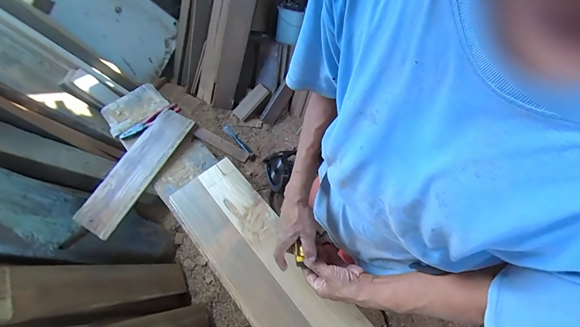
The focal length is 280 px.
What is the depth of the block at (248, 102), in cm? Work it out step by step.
Opposite edges: (264, 87), (237, 117)
Real size: about 22.9 cm
Apparent size = sqrt((264 - 237)^2 + (117 - 87)^2) = 40 px
Depth = focal length * real size / apparent size = 280 * 22.9 / 40 = 160.3 cm
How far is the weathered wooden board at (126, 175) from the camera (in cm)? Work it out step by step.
Opposite edges: (178, 113), (89, 229)
Real size: about 42.1 cm
Apparent size = sqrt((178 - 89)^2 + (229 - 113)^2) = 146 px
Depth = focal length * real size / apparent size = 280 * 42.1 / 146 = 80.7 cm
